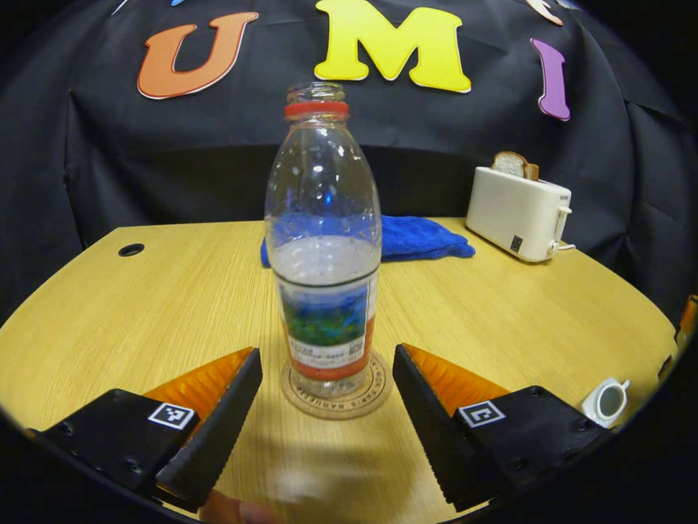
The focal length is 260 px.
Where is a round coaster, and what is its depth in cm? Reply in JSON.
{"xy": [349, 406], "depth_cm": 15.0}
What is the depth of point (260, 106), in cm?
40.9
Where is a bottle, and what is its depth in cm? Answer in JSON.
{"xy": [320, 199], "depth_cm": 10.5}
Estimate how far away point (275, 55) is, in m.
0.369
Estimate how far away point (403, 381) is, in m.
0.119
